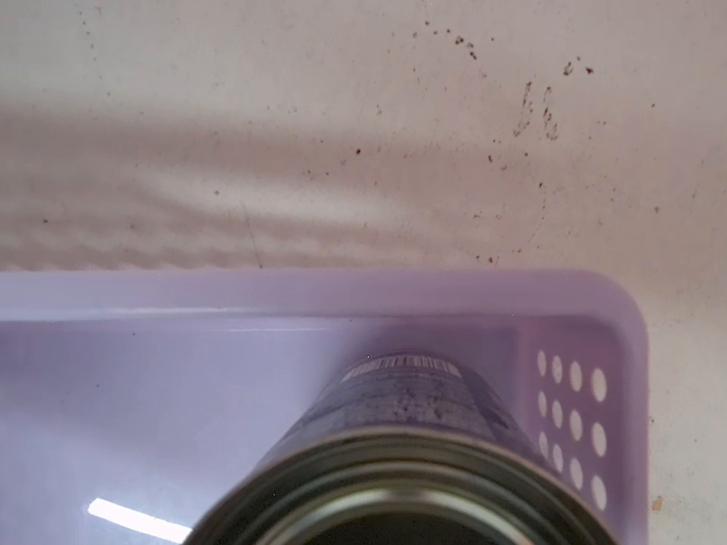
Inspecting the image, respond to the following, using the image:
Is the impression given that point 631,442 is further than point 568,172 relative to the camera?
No

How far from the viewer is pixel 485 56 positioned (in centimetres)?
20.9

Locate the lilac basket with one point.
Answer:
(193,297)

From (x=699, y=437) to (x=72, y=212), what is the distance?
0.282 m

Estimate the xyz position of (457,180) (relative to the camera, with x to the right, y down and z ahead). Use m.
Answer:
(0.040, -0.036, 0.207)

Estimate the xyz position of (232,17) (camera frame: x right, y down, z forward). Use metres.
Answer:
(-0.053, -0.097, 0.216)

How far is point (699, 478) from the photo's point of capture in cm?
19.5

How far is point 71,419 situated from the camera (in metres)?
0.213

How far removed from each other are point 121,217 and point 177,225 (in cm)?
2.3

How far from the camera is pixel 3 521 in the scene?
0.213 metres

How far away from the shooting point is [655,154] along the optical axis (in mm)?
203

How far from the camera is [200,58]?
0.216m

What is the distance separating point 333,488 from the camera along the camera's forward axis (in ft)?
0.264

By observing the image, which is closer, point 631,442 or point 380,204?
point 631,442

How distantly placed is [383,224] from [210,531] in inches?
5.64

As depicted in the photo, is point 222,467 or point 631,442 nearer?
point 631,442

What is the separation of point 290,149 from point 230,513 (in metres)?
0.155

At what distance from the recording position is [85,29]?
219 mm
